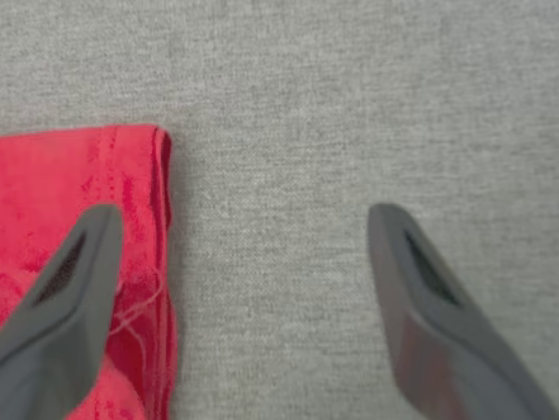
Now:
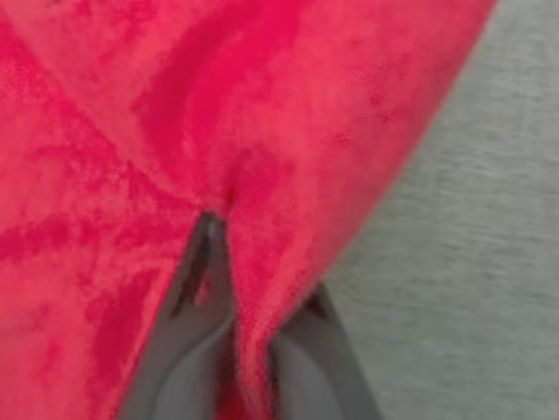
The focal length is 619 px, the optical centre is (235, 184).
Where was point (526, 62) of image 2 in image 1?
[436, 109]
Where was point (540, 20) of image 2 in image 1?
[441, 70]
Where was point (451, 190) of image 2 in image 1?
hidden
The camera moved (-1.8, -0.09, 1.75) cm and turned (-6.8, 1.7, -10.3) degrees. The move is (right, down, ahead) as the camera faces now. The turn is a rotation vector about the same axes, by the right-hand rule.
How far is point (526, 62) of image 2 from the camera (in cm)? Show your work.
Match in image 1: (436, 109)
Lens distortion: small
Without the rotation = (436, 109) rotated by (6.8, -1.7, 10.3) degrees = (436, 71)
Disparity in x = 436 - 526 = -90 px
Pixels from centre = 436 - 235 = 201 px
Depth = (focal length * move right - pixels from centre * move ahead) / disparity = (619 * (-1.8) - 201 * 1.75) / (-90) = (-1114.2 - 351.75) / (-90) = -1465.95 / (-90) = 16.3 cm
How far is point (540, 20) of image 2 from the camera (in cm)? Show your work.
Match in image 1: (441, 70)
Lens distortion: small
Without the rotation = (441, 70) rotated by (6.8, -1.7, 10.3) degrees = (450, 32)
Disparity in x = 450 - 540 = -90 px
Pixels from centre = 450 - 235 = 215 px
Depth = (focal length * move right - pixels from centre * move ahead) / disparity = (619 * (-1.8) - 215 * 1.75) / (-90) = (-1114.2 - 376.25) / (-90) = -1490.45 / (-90) = 16.6 cm
